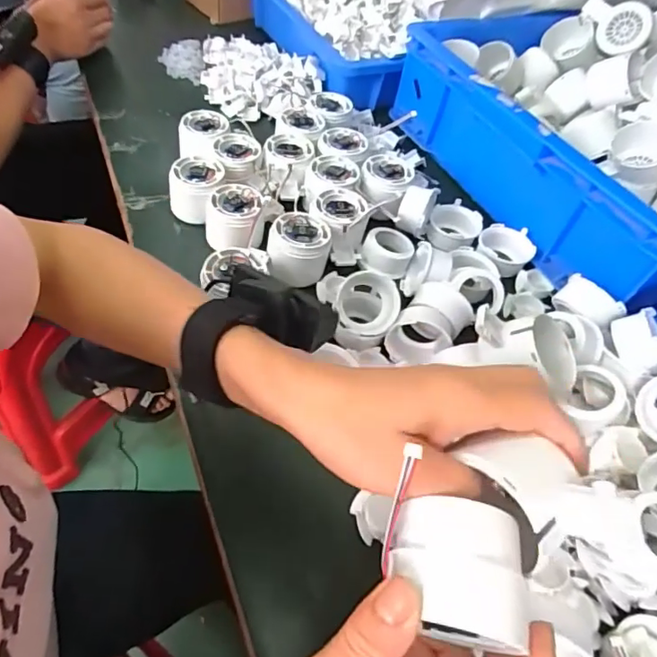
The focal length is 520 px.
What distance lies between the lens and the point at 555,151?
20.07 inches

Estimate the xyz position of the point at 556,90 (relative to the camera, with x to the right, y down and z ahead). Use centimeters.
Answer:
(28.8, -31.2, 71.2)

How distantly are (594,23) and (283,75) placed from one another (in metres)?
0.395

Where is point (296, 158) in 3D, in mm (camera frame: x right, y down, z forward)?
(-38, -187, 560)

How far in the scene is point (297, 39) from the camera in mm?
734

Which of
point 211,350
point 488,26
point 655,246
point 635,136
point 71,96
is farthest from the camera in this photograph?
point 71,96

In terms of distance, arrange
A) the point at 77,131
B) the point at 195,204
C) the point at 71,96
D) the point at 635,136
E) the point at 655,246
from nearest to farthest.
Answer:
the point at 655,246 < the point at 195,204 < the point at 635,136 < the point at 77,131 < the point at 71,96

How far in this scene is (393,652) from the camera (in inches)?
7.86

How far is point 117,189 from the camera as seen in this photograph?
55.9 centimetres

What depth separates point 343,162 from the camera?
56.7 cm

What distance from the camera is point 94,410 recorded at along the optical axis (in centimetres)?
97.9

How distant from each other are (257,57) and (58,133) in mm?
378

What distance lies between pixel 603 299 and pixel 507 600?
1.123 ft

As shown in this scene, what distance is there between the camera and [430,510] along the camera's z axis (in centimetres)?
22.8

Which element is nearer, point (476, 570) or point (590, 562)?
point (476, 570)

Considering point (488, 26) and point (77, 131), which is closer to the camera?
point (488, 26)

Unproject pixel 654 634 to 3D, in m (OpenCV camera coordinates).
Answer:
(0.197, 0.187, 0.361)

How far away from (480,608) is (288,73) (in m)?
0.667

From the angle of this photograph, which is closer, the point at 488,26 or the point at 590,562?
the point at 590,562

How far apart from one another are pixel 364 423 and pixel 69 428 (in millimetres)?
924

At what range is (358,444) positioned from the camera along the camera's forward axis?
0.770 ft

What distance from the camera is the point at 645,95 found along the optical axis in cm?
66.8

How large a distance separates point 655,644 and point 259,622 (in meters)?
0.243
